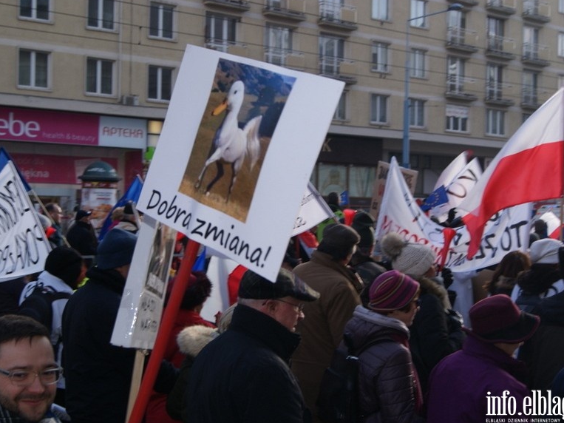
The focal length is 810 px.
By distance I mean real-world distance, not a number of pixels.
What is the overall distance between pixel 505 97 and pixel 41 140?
2290 cm

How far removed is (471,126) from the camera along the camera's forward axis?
37470mm

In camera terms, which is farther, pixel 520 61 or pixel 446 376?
pixel 520 61

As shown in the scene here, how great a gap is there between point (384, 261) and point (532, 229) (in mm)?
5374

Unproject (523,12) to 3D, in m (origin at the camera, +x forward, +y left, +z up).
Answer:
(39.64, -11.71, 9.61)

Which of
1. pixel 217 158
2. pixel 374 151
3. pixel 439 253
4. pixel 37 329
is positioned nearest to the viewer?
pixel 37 329

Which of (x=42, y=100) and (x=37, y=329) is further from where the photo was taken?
(x=42, y=100)

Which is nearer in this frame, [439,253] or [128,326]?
[128,326]

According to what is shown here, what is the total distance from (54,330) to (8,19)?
21700mm

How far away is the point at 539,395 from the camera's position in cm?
347

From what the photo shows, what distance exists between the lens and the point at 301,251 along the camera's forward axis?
889 centimetres

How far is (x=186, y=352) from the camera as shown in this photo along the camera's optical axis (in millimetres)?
3912

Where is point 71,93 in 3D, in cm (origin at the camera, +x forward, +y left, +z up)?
(2600, 675, 378)

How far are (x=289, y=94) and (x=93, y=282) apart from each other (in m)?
1.85

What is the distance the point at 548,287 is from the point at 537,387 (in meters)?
1.04

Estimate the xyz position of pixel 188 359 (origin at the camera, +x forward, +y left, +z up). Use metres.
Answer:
(3.97, 0.45, -0.72)

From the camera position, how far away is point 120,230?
4.48 m

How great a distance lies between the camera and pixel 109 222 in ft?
35.7

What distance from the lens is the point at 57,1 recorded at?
2553cm

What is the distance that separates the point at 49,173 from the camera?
26.1 metres

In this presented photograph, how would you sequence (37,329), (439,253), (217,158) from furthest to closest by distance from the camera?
(439,253)
(217,158)
(37,329)

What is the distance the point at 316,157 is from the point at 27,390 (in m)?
1.15

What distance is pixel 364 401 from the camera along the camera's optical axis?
368cm
